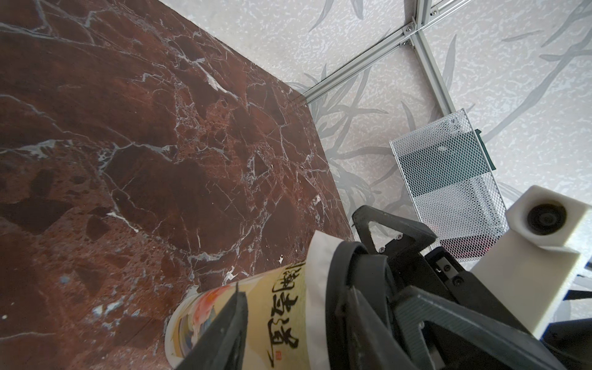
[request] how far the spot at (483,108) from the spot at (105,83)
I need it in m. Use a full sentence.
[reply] The real-world distance between the spot at (483,108) and the spot at (105,83) is approximately 0.805 m.
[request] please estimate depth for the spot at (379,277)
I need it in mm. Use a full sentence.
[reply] The distance from the camera to the spot at (379,277) is 97 mm.
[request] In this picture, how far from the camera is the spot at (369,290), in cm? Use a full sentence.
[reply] The spot at (369,290) sits 9.4 cm from the camera.
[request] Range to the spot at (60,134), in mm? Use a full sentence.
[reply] From the viewpoint of this photo, the spot at (60,134) is 164 mm away.
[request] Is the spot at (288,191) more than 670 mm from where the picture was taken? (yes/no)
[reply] no
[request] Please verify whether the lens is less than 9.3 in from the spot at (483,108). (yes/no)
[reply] no
